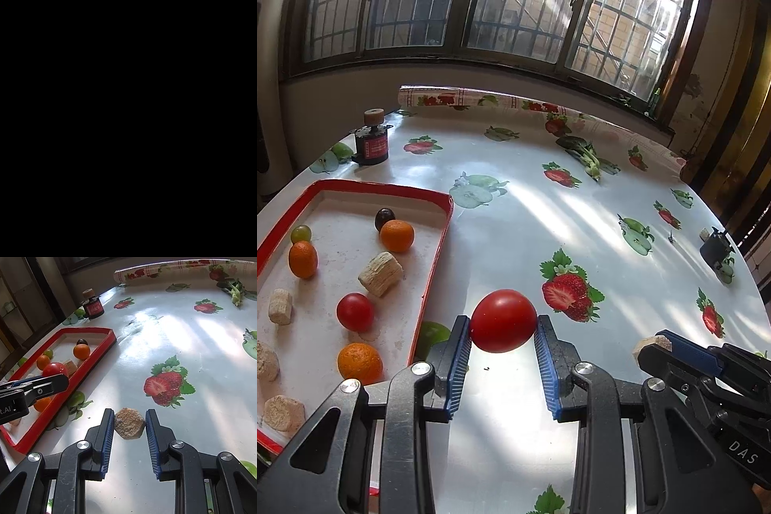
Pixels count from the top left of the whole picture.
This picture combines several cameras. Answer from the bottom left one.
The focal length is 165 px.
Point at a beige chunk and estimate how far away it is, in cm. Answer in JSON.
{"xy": [130, 424], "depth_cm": 11.7}
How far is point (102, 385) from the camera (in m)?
0.275
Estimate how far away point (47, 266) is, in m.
1.495
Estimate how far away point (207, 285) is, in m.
0.462
